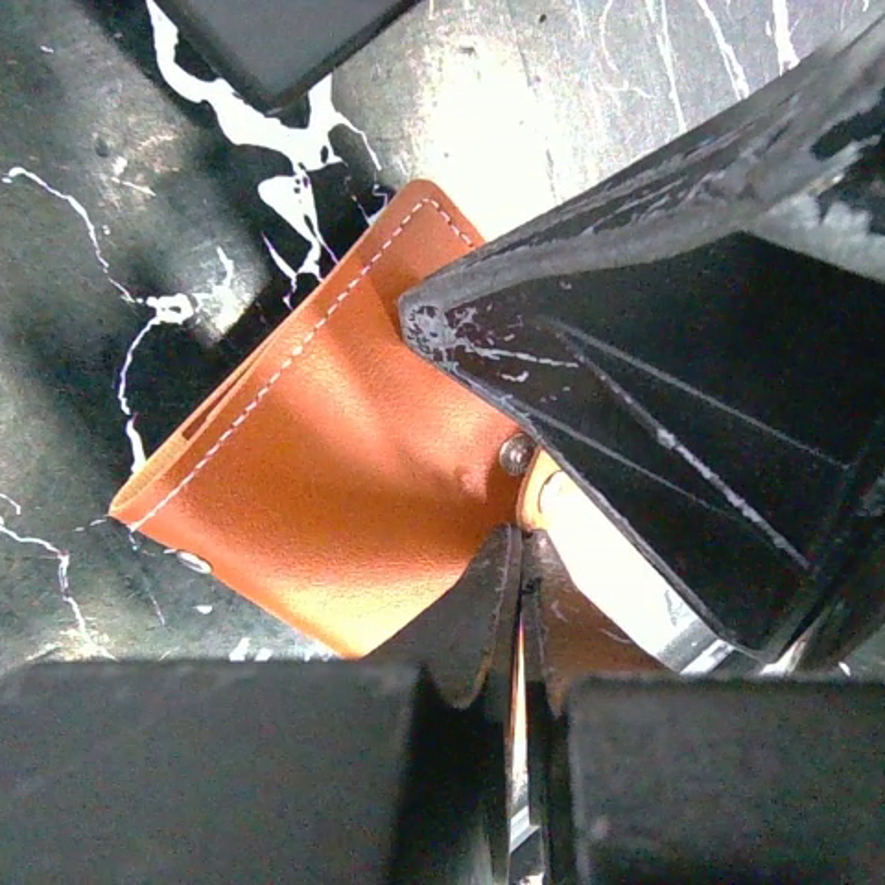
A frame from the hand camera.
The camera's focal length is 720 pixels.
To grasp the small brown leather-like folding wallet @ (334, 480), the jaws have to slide left.
